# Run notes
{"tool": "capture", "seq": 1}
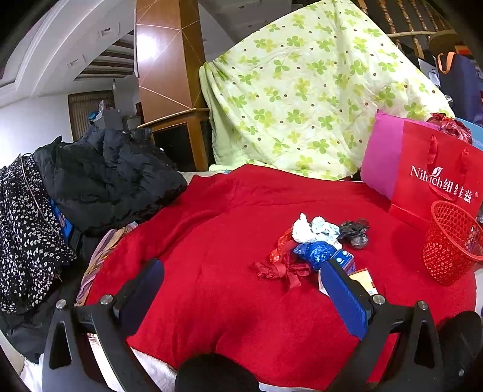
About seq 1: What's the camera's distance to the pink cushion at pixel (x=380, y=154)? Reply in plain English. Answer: Judging by eye, the pink cushion at pixel (x=380, y=154) is 59.2 centimeters from the camera.
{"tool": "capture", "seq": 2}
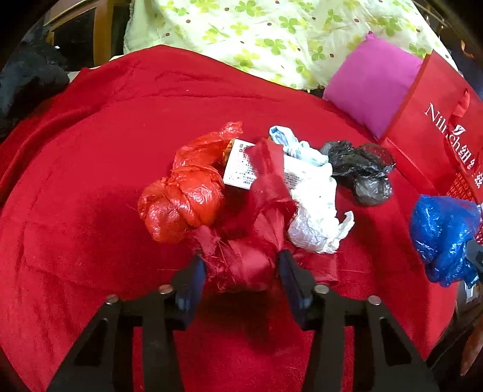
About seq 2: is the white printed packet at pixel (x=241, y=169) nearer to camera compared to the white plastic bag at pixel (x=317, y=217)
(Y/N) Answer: N.
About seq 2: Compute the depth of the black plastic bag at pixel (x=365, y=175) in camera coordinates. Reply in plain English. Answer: The distance from the camera to the black plastic bag at pixel (x=365, y=175) comes out to 16.4 centimeters.
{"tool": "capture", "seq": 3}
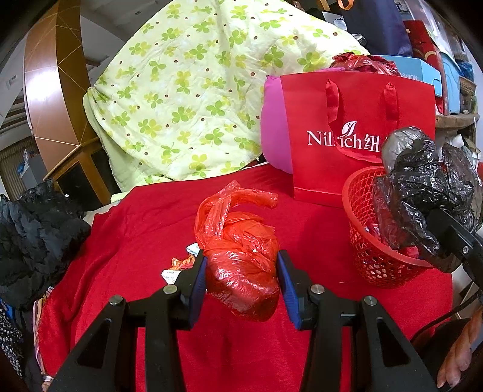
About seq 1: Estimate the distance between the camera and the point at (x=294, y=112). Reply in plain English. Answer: Measured from the camera, the point at (x=294, y=112) is 99.3 centimeters away.
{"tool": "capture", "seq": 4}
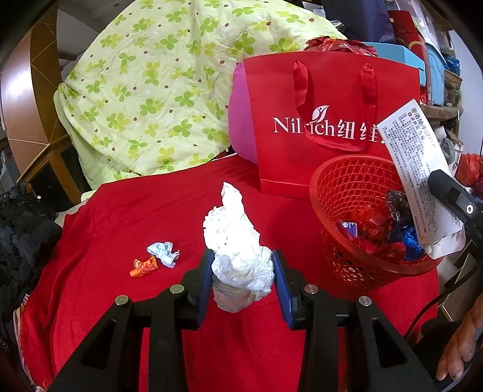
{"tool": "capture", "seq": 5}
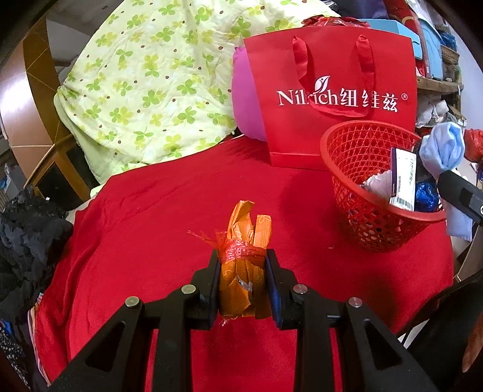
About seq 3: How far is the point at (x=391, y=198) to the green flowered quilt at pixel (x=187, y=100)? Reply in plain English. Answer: The distance of the point at (x=391, y=198) from the green flowered quilt at pixel (x=187, y=100) is about 104.1 centimeters.
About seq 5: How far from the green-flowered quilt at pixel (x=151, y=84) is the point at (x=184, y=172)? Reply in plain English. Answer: A string stretched from the point at (x=184, y=172) to the green-flowered quilt at pixel (x=151, y=84) would measure 59.8 centimeters.
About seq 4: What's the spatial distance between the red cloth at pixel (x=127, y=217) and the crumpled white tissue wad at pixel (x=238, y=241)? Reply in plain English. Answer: The Euclidean distance from the red cloth at pixel (x=127, y=217) to the crumpled white tissue wad at pixel (x=238, y=241) measures 58.8 centimeters.
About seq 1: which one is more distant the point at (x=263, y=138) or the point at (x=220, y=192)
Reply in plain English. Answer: Ranking the point at (x=263, y=138) and the point at (x=220, y=192) by depth, the farther comes out as the point at (x=263, y=138).
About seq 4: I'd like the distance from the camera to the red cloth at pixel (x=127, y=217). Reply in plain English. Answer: The camera is separated from the red cloth at pixel (x=127, y=217) by 55.3 centimeters.
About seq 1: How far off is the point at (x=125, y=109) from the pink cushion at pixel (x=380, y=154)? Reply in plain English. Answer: A string stretched from the pink cushion at pixel (x=380, y=154) to the point at (x=125, y=109) would measure 500.8 centimeters.
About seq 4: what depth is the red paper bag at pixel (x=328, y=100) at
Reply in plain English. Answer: Judging by eye, the red paper bag at pixel (x=328, y=100) is 26.9 centimeters from the camera.
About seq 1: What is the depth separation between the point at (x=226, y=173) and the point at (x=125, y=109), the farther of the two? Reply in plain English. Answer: Depth-wise, the point at (x=125, y=109) exceeds the point at (x=226, y=173) by 260.8 centimeters.
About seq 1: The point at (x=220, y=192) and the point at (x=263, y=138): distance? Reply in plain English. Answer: The direct distance between the point at (x=220, y=192) and the point at (x=263, y=138) works out to 45.5 centimeters.
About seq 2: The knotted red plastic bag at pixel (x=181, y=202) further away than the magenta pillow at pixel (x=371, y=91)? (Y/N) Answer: N.
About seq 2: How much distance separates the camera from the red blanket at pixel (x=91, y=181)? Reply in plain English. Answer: The z-distance from the camera to the red blanket at pixel (x=91, y=181) is 15.2 centimeters.
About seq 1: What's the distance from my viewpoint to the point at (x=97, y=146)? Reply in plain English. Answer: The distance from the camera to the point at (x=97, y=146) comes out to 60.7 centimeters.
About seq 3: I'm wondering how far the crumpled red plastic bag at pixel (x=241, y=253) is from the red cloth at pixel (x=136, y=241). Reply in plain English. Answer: distance from the red cloth at pixel (x=136, y=241) to the crumpled red plastic bag at pixel (x=241, y=253) is roughly 60.1 centimeters
